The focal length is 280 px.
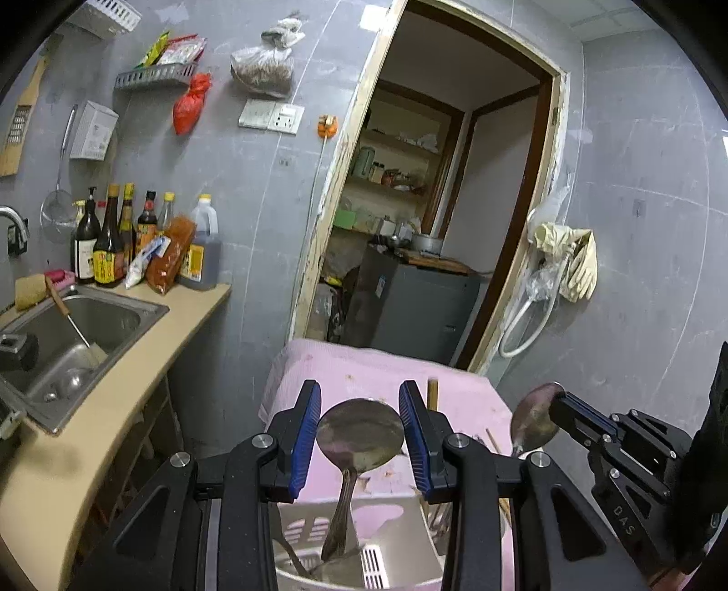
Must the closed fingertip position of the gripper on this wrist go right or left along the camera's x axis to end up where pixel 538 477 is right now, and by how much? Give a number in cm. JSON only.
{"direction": "right", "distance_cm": 5.1}

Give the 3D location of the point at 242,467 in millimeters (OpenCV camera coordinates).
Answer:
(-33, 42, 65)

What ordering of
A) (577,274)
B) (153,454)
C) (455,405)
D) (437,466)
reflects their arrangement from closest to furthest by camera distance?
(437,466) < (455,405) < (577,274) < (153,454)

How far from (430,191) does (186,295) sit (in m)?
1.874

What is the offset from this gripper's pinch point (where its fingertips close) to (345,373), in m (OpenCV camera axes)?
(-0.026, 0.068, 0.380)

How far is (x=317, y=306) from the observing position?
68.40 inches

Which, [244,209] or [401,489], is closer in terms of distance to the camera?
[401,489]

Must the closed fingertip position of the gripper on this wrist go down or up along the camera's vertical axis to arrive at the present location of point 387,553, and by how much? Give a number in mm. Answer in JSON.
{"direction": "down", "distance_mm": 191}

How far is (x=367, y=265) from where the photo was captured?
1.537 metres

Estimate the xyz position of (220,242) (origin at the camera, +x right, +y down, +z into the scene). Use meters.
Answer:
(-0.371, -0.198, 0.667)

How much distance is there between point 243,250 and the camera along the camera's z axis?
28.73 inches

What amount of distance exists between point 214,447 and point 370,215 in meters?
1.812

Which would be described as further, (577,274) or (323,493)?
(577,274)

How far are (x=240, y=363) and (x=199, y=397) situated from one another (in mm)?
245

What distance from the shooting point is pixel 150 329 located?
1.435ft

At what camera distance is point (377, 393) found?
0.492 metres

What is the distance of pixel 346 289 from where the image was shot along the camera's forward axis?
6.074 feet

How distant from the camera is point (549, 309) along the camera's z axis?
794 mm

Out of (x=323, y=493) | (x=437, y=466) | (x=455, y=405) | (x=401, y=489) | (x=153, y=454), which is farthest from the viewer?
(x=153, y=454)

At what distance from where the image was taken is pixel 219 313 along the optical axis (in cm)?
78.6

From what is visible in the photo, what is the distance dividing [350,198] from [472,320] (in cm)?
126.3

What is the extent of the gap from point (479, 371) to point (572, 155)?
963mm

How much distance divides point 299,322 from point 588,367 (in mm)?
929

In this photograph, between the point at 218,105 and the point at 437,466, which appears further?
the point at 218,105

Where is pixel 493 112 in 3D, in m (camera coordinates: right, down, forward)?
(0.884, -1.352, 1.324)

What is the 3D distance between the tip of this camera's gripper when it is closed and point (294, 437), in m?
0.053

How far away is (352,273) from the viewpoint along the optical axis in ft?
5.878
